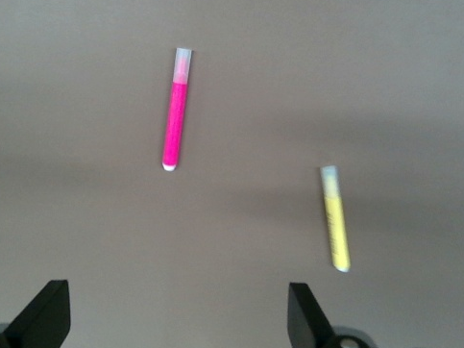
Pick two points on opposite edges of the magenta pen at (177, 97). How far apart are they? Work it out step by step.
True span ≈ 13.3 cm
Endpoints: (168, 170), (184, 49)
Apparent span = √((184 - 168)² + (170 - 49)²) = 122 px
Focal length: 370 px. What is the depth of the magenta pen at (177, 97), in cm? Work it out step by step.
Depth = focal length · true span / apparent span = 370 · 13.3 / 122 = 40.3 cm
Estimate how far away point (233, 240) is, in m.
0.448
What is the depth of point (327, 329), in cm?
11.6
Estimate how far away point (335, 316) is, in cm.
47.2
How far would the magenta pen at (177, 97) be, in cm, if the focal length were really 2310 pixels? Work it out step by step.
Depth = focal length · true span / apparent span = 2310 · 13.3 / 122 = 251.8 cm
